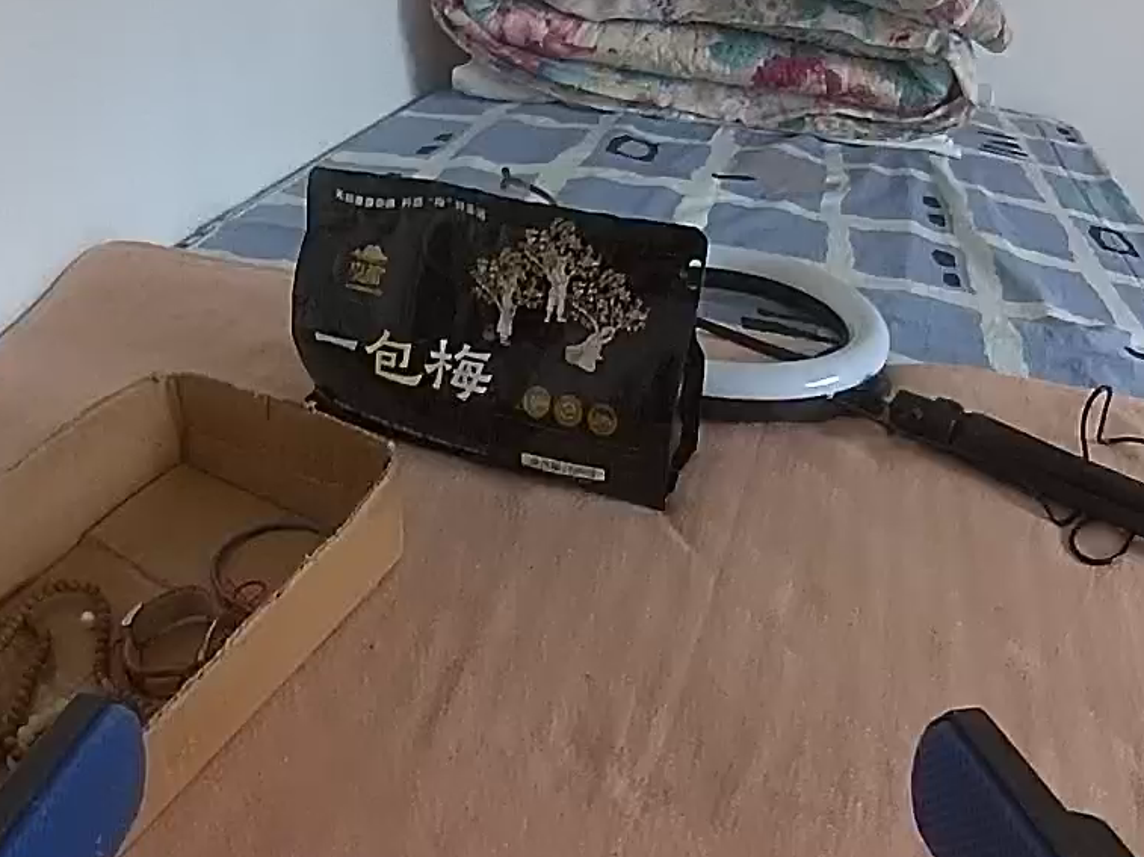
I want to know how far the black snack bag is from the camera.
(A) 131 mm
(B) 255 mm
(C) 68 mm
(D) 497 mm
(D) 497 mm
Ignore everything else; how wide is the black snack bag?
(A) 82 mm
(B) 251 mm
(C) 143 mm
(C) 143 mm
Say how far the box @ (138, 488) is from the black snack bag @ (508, 331).
(A) 806 mm
(B) 426 mm
(C) 225 mm
(C) 225 mm
